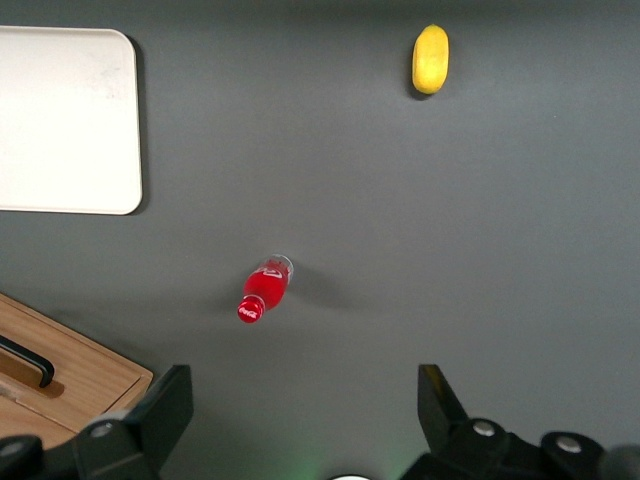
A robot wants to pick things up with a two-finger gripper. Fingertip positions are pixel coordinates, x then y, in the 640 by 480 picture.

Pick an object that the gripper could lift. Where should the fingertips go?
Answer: [[227, 298], [281, 313]]

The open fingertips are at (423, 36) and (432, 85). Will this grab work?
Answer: No

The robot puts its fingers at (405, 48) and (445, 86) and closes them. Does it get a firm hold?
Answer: Yes

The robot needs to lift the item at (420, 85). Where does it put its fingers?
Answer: [[404, 61], [451, 61]]

